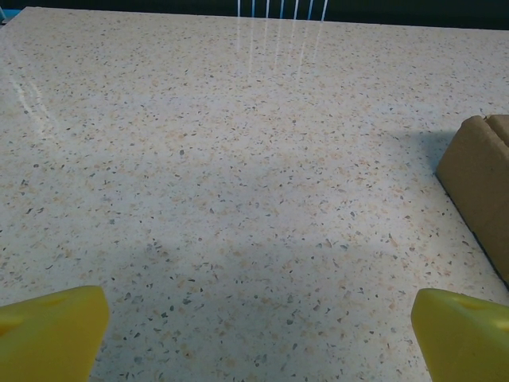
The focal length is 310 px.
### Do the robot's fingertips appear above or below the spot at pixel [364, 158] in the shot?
Below.

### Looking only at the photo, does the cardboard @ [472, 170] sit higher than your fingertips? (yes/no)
Yes.

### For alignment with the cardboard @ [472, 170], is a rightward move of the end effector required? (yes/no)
Yes.

